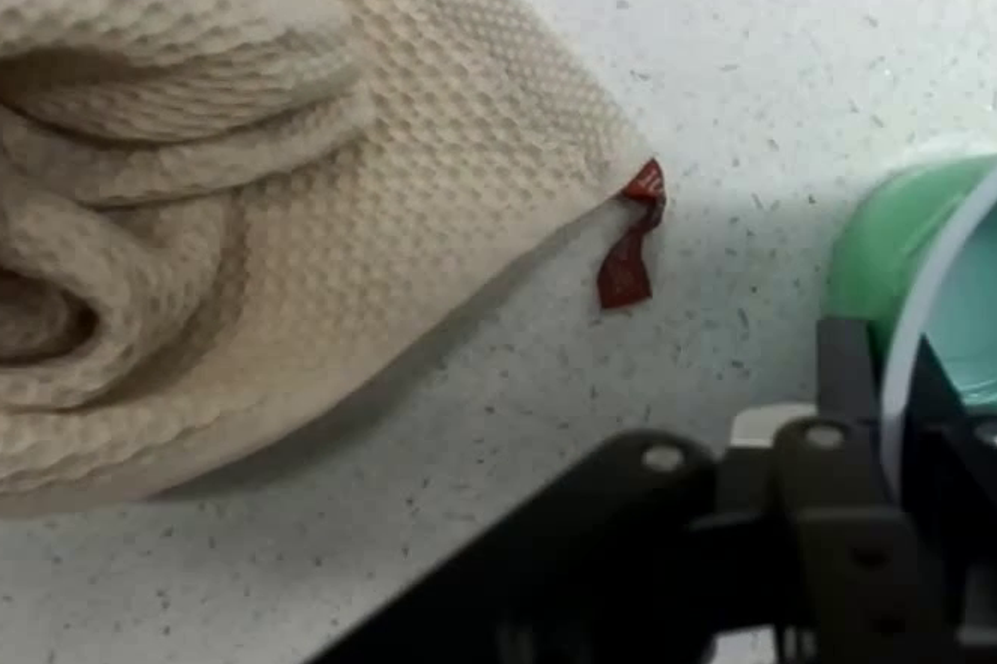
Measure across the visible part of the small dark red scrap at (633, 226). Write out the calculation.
Actual span ≈ 3.5 cm
Opposite edges: (620, 308), (644, 164)
Span in pixels = √((644 − 620)² + (308 − 164)²) = 146 px
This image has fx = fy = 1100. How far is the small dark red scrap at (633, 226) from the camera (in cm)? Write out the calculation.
Distance from the camera = focal length × actual span / span in pixels = 1100 × 3.5 / 146 = 26.4 cm
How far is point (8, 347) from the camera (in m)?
0.226
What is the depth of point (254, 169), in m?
0.240
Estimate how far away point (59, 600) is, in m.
0.277
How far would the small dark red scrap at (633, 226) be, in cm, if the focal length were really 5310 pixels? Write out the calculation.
Distance from the camera = focal length × actual span / span in pixels = 5310 × 3.5 / 146 = 127.3 cm
